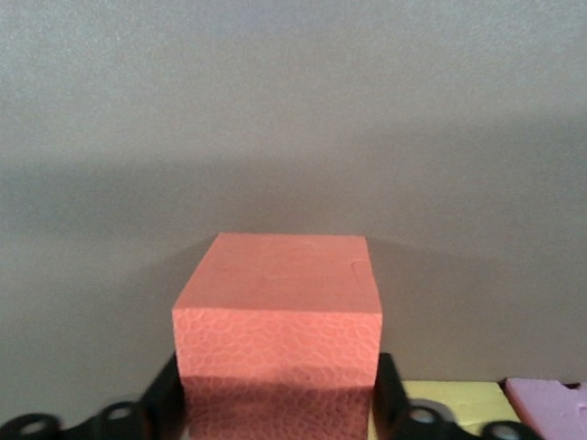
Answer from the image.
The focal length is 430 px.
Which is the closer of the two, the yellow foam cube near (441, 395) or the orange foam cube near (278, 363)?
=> The orange foam cube
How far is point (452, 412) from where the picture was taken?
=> Approx. 17.1 cm
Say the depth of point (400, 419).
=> Approx. 11.3 cm
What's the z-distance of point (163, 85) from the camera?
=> Approx. 16.2 cm
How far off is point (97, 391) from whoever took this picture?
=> Approx. 20.6 cm
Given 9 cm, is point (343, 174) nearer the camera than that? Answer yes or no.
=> No
